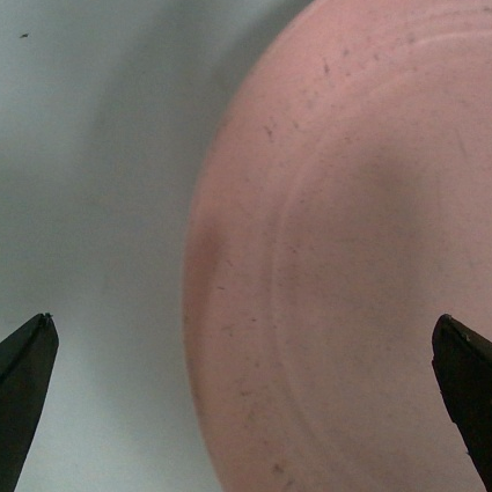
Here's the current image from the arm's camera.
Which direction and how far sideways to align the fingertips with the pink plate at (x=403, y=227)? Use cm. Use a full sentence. Measured left/right from the fingertips, the pink plate at (x=403, y=227) sits 6.2 cm to the right.
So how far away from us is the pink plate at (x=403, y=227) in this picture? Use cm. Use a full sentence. Relative to the camera, the pink plate at (x=403, y=227) sits at a depth of 15.5 cm.
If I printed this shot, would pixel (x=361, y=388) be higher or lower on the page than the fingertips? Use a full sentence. Pixel (x=361, y=388) is lower in the shot.
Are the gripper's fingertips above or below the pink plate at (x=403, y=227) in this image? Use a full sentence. In the image, the gripper's fingertips are below the pink plate at (x=403, y=227).
